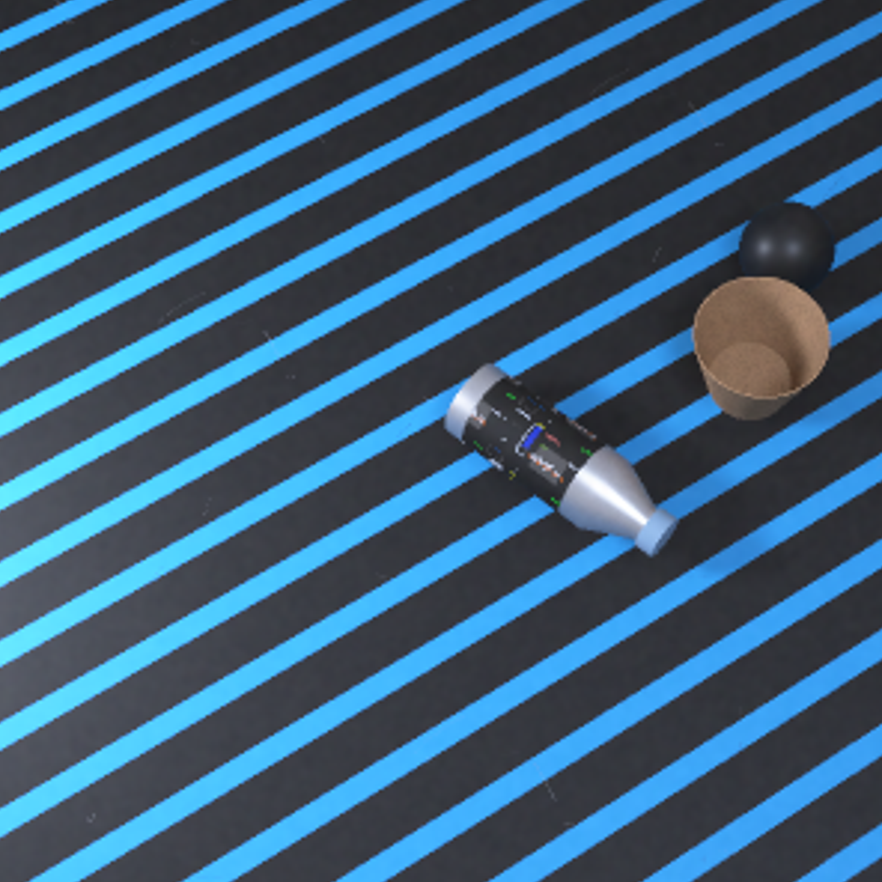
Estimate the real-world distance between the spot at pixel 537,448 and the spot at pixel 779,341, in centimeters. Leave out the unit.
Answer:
19.5
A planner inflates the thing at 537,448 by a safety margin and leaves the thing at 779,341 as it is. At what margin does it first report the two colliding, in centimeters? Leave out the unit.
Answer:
7.4
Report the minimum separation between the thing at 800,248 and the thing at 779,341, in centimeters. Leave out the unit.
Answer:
2.0
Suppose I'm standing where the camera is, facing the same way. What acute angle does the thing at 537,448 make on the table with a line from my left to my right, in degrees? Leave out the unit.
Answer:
40
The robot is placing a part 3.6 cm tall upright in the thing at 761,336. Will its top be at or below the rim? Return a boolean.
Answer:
True
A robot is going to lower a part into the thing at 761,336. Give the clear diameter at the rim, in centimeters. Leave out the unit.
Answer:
8.7
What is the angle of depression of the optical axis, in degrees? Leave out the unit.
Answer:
66
